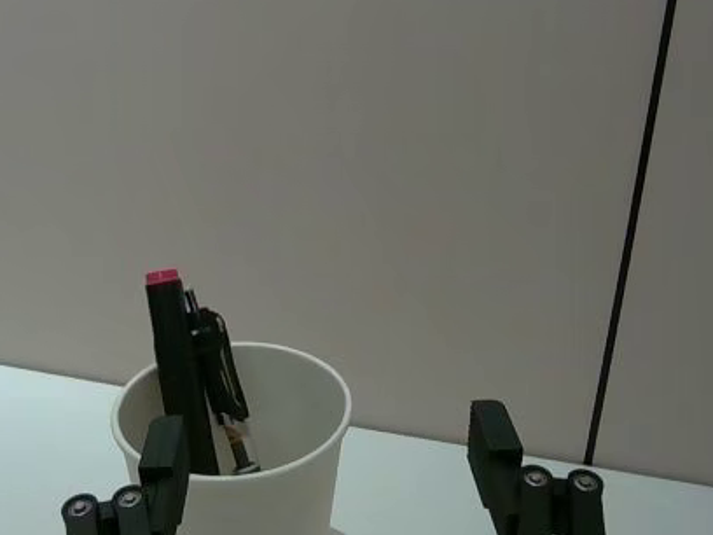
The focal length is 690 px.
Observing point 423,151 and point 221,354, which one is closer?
point 221,354

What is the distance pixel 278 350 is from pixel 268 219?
0.124 metres

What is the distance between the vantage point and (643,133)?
1.137ft

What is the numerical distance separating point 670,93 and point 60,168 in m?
0.351

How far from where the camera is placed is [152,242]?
1.414 feet

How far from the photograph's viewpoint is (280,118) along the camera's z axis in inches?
15.00

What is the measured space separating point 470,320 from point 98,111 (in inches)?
10.02

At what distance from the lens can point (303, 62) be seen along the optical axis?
36.6 centimetres

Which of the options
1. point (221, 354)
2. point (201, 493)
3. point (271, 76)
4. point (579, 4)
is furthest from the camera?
point (271, 76)

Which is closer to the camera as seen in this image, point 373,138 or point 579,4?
point 579,4

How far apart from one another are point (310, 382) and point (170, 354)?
0.061 m

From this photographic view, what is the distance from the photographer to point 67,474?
0.389m

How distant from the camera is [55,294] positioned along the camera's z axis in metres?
0.464

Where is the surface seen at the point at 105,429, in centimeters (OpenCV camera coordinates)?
(-15.9, 10.3, 43.2)

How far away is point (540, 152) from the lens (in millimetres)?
360

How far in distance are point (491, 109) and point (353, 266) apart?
120mm

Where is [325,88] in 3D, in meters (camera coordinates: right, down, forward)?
(-0.017, -0.097, 0.369)

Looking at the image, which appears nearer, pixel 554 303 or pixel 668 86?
pixel 668 86

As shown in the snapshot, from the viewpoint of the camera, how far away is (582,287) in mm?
385

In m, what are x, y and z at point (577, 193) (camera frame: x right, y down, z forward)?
(0.115, -0.039, 0.365)

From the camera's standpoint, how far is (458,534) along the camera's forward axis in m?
0.370

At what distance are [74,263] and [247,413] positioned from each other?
218 millimetres

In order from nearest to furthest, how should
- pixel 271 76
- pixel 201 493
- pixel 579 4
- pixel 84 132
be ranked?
1. pixel 201 493
2. pixel 579 4
3. pixel 271 76
4. pixel 84 132
